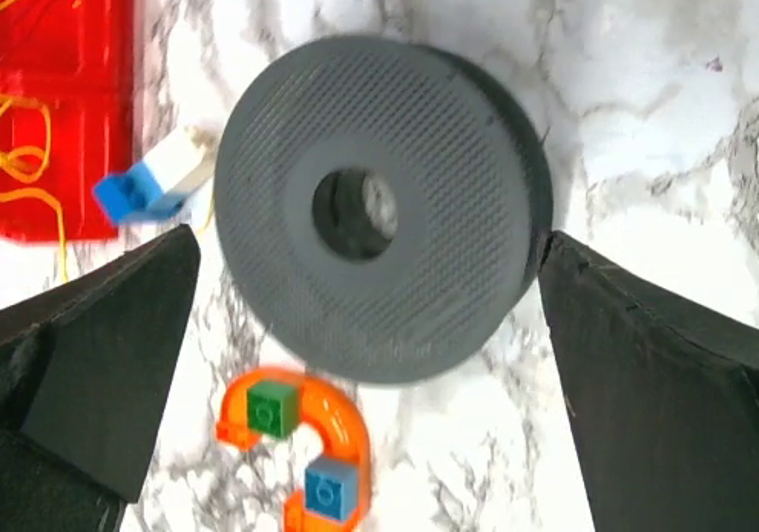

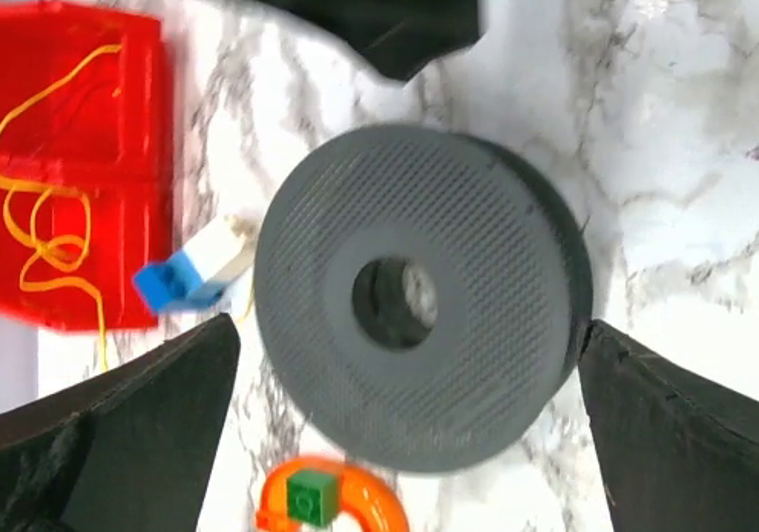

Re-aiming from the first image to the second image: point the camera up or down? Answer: up
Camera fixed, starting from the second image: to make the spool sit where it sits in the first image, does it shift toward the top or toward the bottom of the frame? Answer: toward the top
